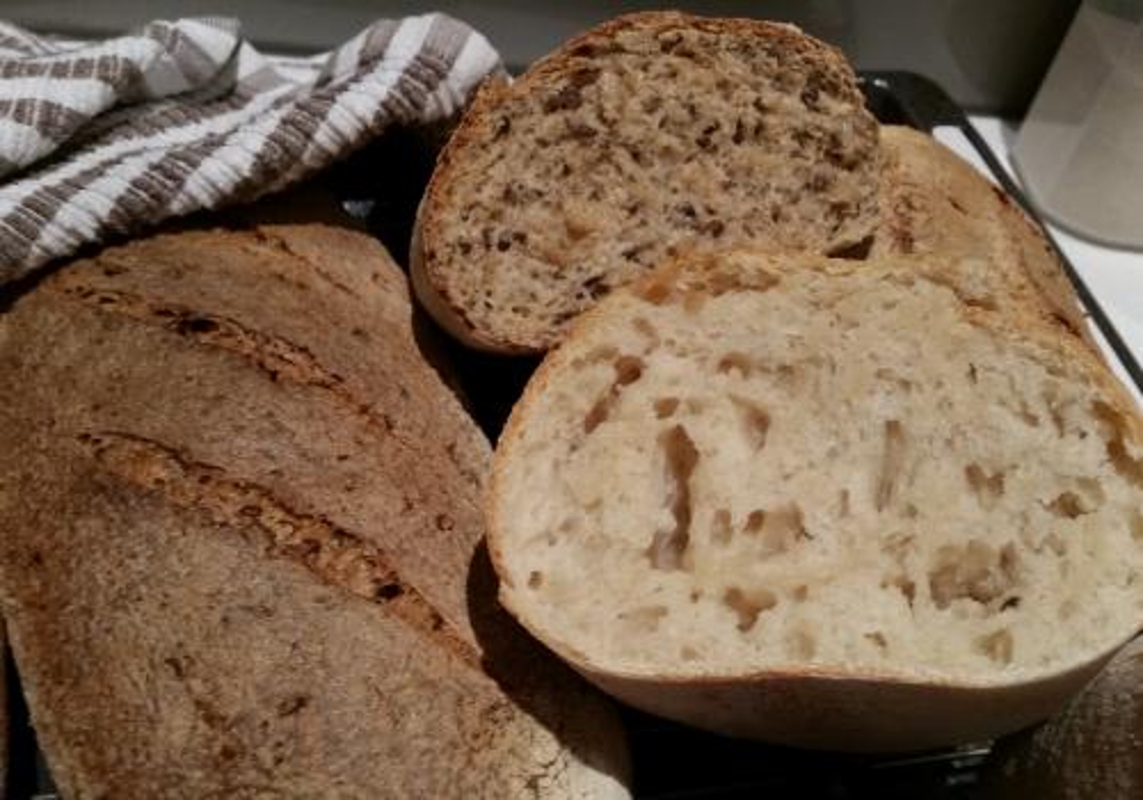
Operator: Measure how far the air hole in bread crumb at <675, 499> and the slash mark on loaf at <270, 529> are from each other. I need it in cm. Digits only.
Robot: 8.5
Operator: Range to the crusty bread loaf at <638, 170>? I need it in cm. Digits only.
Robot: 44.0
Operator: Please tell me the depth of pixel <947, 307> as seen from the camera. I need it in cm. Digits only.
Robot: 40.2
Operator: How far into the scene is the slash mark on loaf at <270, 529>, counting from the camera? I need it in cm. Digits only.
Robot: 37.7
